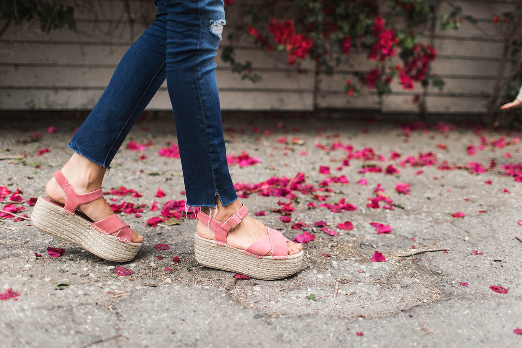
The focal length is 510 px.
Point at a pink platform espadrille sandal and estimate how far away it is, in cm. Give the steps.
Pixel: (84, 225)
Opposite edges: (38, 199), (137, 252)
Apparent size = sqrt((137 - 38)^2 + (252 - 199)^2) = 112 px
Physical size: about 25.5 cm
Depth = focal length * physical size / apparent size = 510 * 25.5 / 112 = 116.1 cm
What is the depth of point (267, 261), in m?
1.170
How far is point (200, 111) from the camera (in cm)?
107.2
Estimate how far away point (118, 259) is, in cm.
118.4
